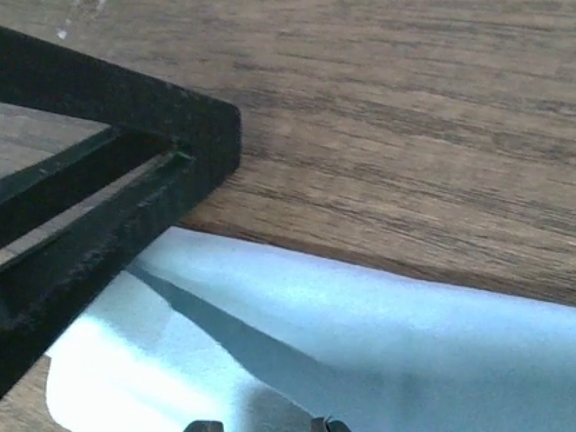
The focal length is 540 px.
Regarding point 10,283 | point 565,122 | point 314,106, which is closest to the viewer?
point 10,283

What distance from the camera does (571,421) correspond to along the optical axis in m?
0.093

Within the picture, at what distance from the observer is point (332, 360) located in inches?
4.27

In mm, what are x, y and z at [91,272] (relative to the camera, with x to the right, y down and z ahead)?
(-35, 10, 93)

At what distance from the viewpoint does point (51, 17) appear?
0.173m

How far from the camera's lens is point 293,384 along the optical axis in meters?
0.112

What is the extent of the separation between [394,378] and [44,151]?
12.0 cm

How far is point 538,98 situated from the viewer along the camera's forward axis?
11.2cm

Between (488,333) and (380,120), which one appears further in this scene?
(380,120)

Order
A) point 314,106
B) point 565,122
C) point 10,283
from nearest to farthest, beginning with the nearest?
point 10,283 → point 565,122 → point 314,106

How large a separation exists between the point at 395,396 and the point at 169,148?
0.069 meters

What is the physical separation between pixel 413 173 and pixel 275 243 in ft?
0.112

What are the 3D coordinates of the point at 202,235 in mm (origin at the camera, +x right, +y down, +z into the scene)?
(-20, 5, 125)

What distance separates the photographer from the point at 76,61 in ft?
0.267

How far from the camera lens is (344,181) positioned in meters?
0.122

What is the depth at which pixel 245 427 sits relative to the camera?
113 mm

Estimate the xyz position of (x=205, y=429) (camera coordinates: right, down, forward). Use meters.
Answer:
(-0.014, 0.035, 0.085)

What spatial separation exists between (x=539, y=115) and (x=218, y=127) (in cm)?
6.4

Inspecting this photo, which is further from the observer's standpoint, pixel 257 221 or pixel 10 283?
pixel 257 221

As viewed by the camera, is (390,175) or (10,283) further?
(390,175)

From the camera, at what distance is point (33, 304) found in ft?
0.278

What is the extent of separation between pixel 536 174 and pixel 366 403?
0.183 feet
